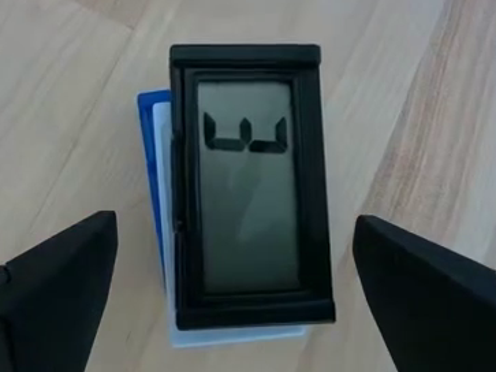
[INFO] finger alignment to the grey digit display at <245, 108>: right 0.2 cm, up 3.0 cm
